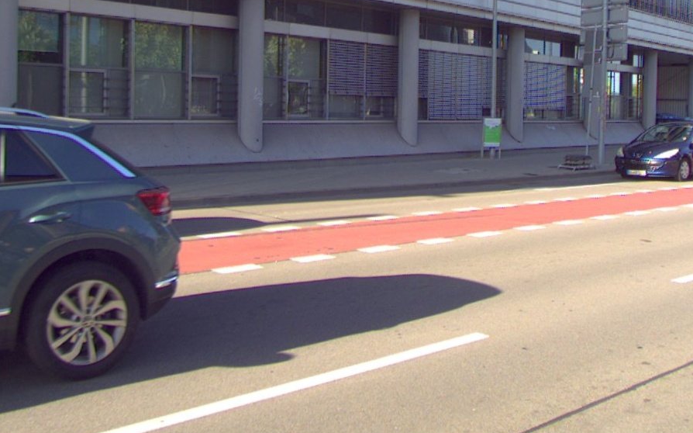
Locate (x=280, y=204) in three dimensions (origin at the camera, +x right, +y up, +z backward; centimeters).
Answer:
(-113, 21, -1323)

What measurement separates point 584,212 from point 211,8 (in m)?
10.0

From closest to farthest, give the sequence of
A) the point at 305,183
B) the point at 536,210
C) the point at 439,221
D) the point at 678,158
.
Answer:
1. the point at 439,221
2. the point at 536,210
3. the point at 305,183
4. the point at 678,158

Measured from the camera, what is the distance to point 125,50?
54.7ft

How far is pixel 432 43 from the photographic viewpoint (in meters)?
23.7

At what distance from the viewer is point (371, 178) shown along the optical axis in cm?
1703

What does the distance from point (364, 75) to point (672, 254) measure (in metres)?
14.0

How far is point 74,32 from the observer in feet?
52.0

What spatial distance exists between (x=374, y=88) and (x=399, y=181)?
5.94 metres

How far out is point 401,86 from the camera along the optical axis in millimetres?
22452

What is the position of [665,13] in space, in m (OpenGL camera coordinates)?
(14.40, 8.79, -34.05)

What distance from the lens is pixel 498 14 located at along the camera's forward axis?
24051 millimetres

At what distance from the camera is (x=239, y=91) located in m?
18.5

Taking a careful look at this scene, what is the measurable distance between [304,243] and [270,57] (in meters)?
11.2

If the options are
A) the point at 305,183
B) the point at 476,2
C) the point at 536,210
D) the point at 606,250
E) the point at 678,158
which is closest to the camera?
the point at 606,250

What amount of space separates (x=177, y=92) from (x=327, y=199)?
5.43 meters

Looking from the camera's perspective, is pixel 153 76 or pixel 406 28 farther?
pixel 406 28

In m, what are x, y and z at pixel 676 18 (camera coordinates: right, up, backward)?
(15.27, 8.78, -34.94)

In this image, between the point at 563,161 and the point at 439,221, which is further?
the point at 563,161

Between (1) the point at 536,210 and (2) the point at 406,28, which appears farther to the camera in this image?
(2) the point at 406,28

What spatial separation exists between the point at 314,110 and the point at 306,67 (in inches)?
46.0

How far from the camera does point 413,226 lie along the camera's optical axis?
35.5 feet

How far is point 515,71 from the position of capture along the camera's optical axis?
2659 cm
